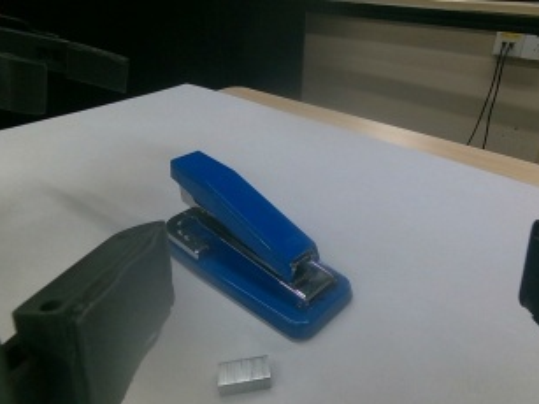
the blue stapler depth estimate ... 23.1 centimeters
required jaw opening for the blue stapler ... 5.8 centimeters
